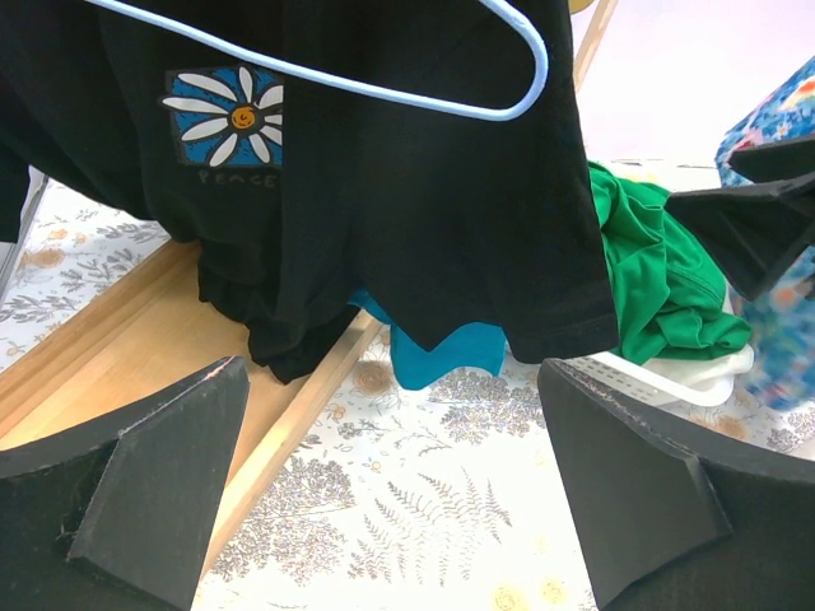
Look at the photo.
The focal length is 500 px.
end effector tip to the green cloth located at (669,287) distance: 38.0 centimeters
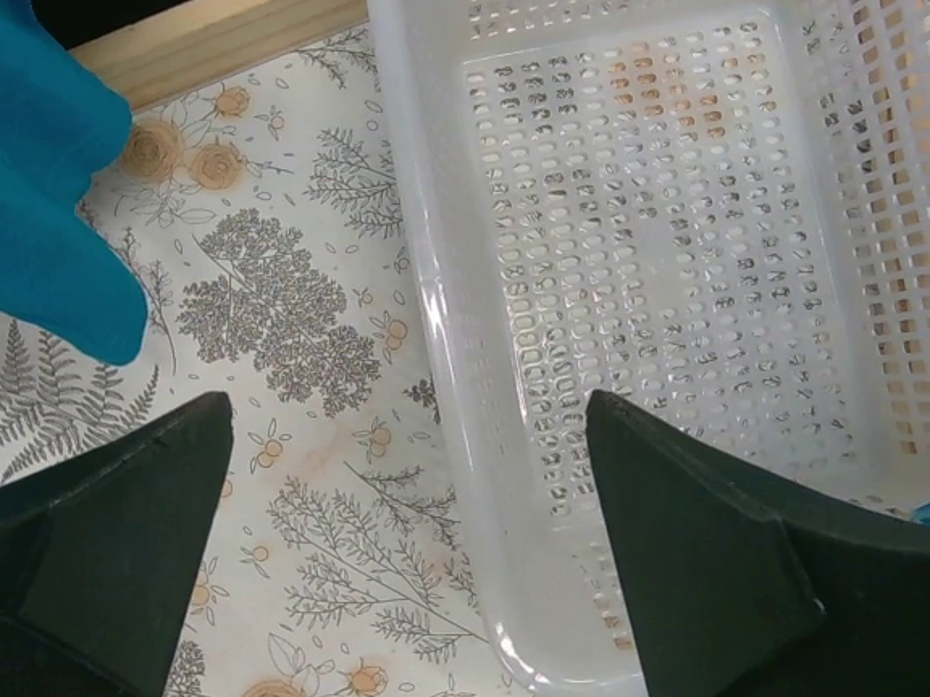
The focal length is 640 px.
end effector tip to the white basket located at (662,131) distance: 28.4 centimeters
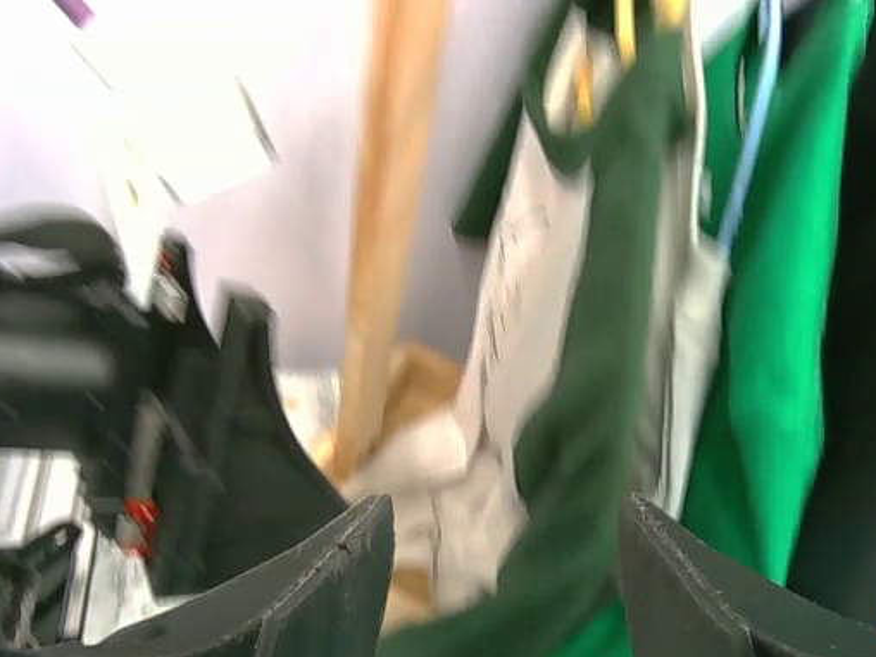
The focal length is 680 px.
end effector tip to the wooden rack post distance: 24.4 centimeters
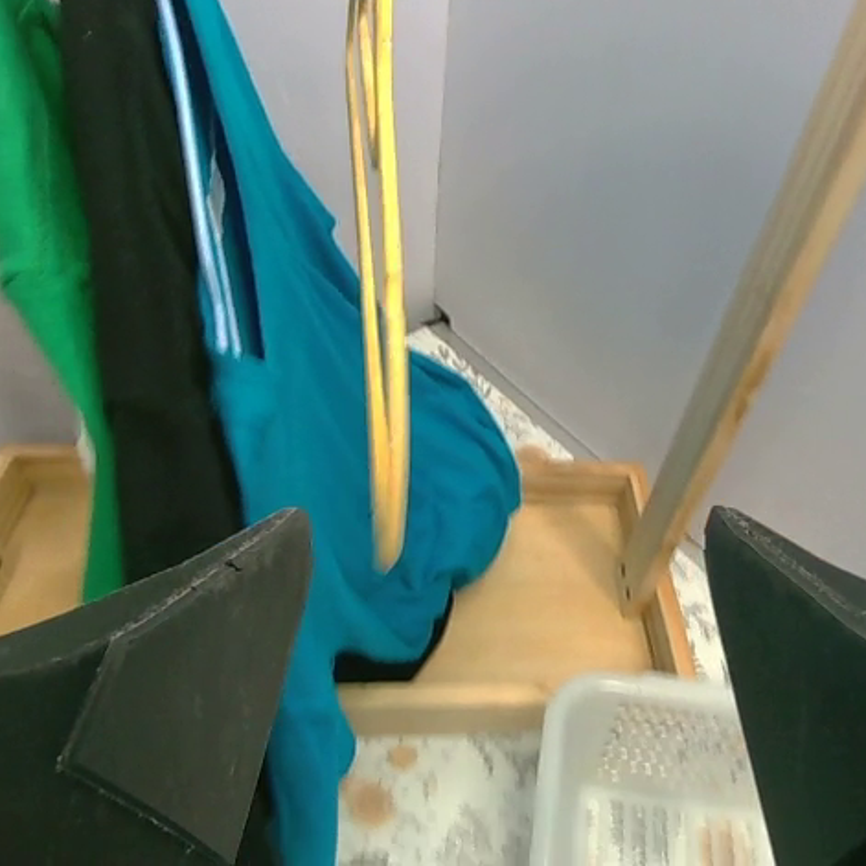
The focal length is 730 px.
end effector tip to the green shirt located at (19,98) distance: 20.2 centimeters
